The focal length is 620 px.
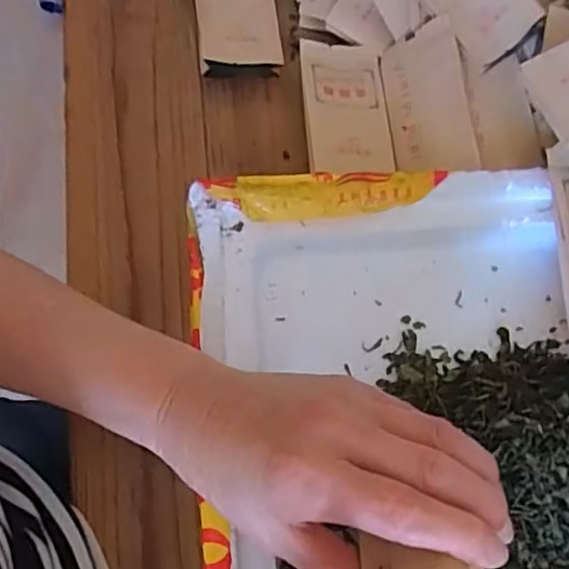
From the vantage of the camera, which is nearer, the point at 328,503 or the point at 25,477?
the point at 328,503

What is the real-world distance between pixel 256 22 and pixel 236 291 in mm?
206

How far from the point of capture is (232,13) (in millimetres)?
445

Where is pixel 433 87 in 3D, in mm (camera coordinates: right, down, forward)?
(95, -123, 399)

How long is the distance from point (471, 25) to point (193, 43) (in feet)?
0.592

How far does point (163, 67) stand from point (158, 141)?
0.167ft

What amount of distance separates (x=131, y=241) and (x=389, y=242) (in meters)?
0.154

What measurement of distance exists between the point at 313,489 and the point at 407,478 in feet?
0.112

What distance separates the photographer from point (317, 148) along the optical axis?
15.08 inches

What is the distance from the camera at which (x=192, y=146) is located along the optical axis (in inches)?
16.67

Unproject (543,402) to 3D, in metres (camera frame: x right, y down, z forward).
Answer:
(0.133, 0.061, 0.300)

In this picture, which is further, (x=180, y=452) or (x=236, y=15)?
(x=236, y=15)

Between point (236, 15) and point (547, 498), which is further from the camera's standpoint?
point (236, 15)

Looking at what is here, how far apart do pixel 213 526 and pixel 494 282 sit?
211mm

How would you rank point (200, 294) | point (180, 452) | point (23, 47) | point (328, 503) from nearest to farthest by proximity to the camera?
point (328, 503), point (180, 452), point (200, 294), point (23, 47)

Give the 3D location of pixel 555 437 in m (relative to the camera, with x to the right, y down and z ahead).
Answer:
(0.134, 0.075, 0.285)

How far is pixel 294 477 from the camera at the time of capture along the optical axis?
0.218 metres

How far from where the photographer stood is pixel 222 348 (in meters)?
0.318

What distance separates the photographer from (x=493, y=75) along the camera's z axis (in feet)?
1.290

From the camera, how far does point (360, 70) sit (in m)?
0.427

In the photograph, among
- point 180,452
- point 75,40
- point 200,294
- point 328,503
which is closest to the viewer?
point 328,503

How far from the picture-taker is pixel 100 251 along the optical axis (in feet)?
1.277

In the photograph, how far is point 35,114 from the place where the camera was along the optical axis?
1.131m
